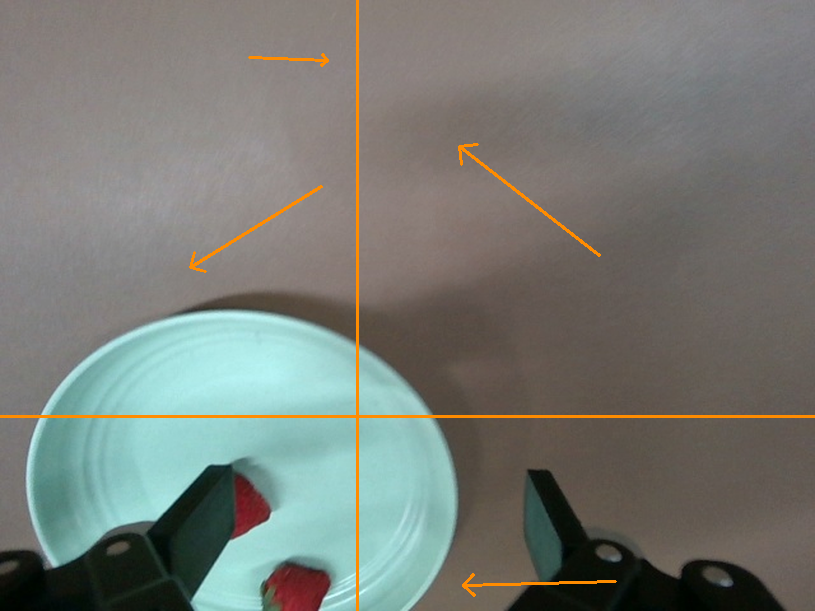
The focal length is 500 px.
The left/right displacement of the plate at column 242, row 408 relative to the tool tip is 7.2 centimeters to the left.
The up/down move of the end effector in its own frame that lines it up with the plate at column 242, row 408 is 0.9 centimeters up.
